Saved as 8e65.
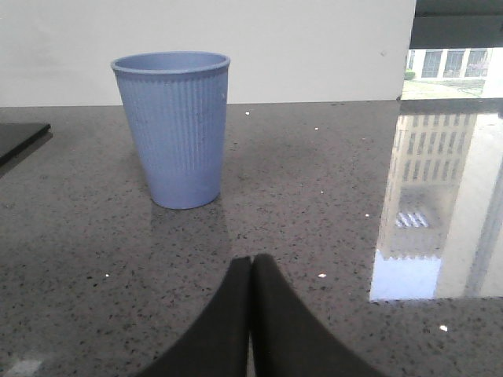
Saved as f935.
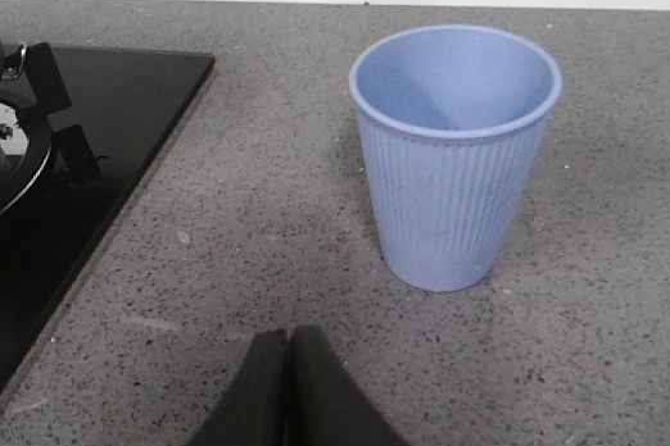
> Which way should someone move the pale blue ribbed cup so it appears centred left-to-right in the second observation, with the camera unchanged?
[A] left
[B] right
A
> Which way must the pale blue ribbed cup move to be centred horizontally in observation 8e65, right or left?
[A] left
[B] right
B
